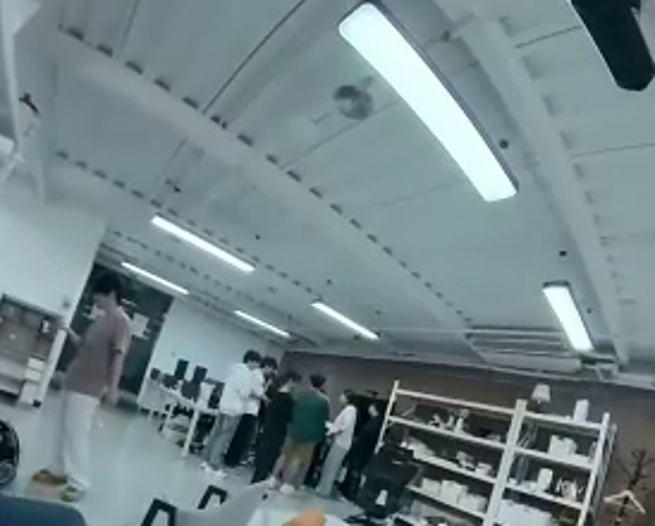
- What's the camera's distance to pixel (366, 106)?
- about 1.78 metres
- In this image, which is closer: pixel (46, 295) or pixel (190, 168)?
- pixel (190, 168)
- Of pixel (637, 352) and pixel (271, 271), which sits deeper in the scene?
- pixel (271, 271)
